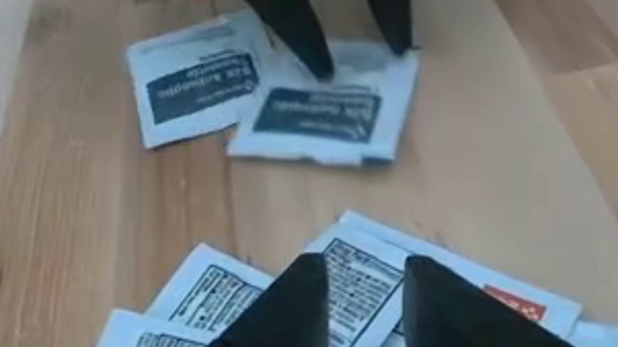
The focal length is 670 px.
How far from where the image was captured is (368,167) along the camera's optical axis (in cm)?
19.2

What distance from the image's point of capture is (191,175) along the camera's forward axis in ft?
0.655

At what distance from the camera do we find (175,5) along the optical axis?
259 mm

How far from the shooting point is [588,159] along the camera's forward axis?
18.3 cm

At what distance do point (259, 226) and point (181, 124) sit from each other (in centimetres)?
5.1

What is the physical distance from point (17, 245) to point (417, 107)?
0.125 metres

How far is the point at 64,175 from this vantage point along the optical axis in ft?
0.680

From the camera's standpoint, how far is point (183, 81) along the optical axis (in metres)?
0.228

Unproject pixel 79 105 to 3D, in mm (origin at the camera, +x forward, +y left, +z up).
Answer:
(228, 79, 23)

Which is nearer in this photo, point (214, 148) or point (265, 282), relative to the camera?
point (265, 282)

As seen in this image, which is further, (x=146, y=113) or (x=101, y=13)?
(x=101, y=13)

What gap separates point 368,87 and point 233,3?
7.4 centimetres

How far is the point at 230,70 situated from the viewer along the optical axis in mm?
227

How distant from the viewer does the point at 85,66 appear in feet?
0.794

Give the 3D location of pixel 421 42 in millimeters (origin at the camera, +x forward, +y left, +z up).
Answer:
(224, -38, 44)

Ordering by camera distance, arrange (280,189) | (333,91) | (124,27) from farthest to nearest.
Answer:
(124,27)
(333,91)
(280,189)

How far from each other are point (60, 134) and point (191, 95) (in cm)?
4.5

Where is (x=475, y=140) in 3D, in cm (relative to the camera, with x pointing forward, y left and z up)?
(19.3, -4.8, 0.9)

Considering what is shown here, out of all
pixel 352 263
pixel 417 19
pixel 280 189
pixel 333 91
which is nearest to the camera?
pixel 352 263

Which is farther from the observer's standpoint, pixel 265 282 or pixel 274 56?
pixel 274 56

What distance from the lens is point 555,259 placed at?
164 mm

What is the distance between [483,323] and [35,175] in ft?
0.553

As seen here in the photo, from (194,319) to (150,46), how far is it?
0.117 metres
